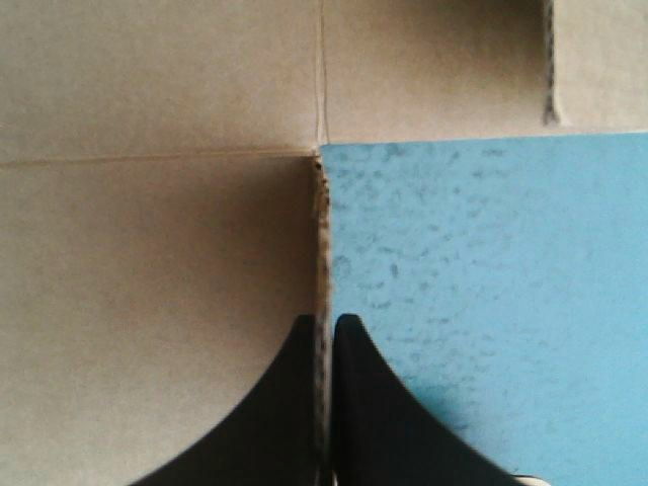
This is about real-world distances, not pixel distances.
How far is the point at (x=531, y=303) from the point at (x=60, y=346)? Answer: 0.186 m
What is the distance between the camera and the point at (x=347, y=173)? Answer: 0.177 m
If I'm looking through this camera, how far away is the point at (x=531, y=303)? Answer: 0.223 m
i need the depth for the point at (x=33, y=24) Answer: 0.135 m
